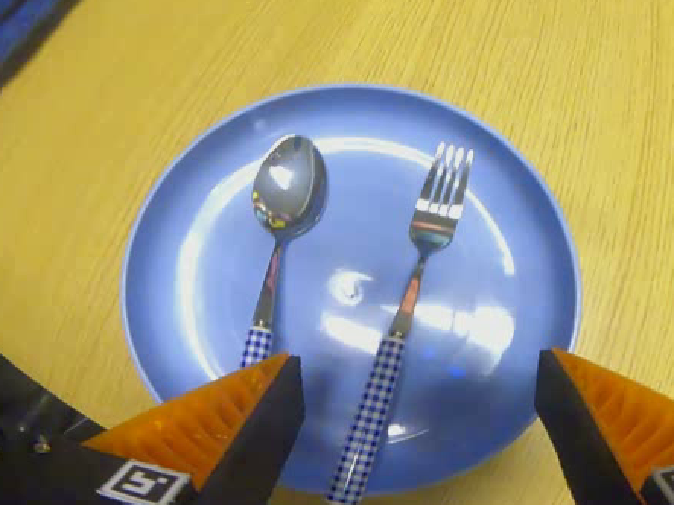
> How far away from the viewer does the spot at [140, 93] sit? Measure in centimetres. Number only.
28.0
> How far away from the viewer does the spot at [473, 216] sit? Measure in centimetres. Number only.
22.5
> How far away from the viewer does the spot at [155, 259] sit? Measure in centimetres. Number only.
22.5
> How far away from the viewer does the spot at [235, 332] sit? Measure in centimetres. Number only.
22.5
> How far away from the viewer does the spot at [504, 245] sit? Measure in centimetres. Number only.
21.8
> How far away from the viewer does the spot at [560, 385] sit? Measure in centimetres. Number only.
13.2
